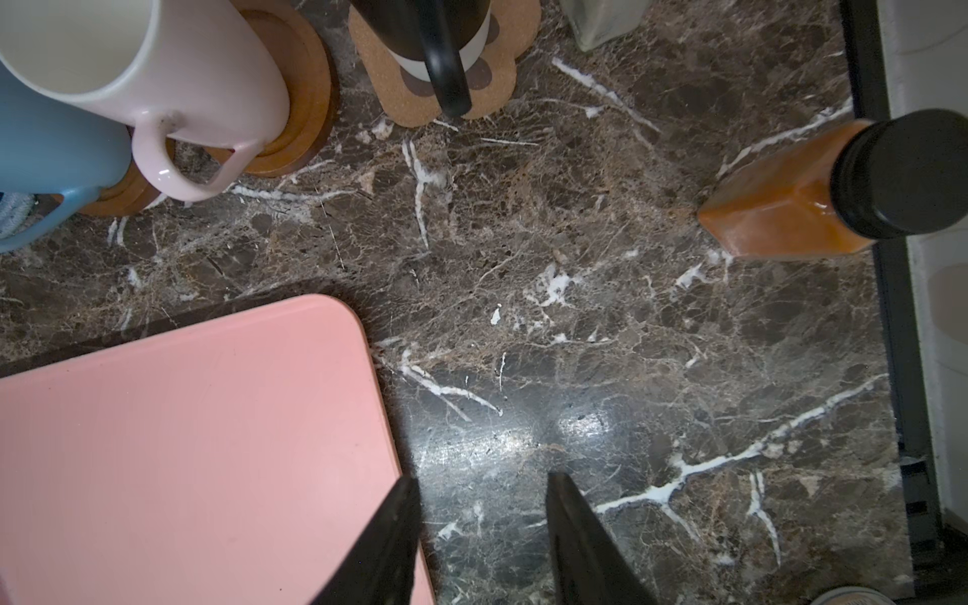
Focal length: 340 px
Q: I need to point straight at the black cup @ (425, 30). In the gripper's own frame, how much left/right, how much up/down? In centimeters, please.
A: Left: 2.2 centimeters / up: 11.8 centimeters
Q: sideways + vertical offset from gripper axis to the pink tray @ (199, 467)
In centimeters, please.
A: Left: 22.4 centimeters / down: 14.6 centimeters
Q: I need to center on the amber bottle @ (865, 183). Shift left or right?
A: Right
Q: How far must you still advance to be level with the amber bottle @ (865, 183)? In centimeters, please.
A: 6.7 centimeters
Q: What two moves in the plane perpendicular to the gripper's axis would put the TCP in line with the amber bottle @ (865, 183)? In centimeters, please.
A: Right: 14.3 centimeters / up: 6.7 centimeters
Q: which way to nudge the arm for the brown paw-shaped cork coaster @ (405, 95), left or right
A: Left
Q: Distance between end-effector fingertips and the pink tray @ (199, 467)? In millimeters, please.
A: 296 millimeters
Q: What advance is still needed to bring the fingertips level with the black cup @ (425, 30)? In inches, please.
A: 4.4 inches
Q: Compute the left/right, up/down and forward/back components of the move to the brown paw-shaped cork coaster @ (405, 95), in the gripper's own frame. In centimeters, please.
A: Left: 5.0 centimeters / up: 10.0 centimeters / forward: 20.3 centimeters
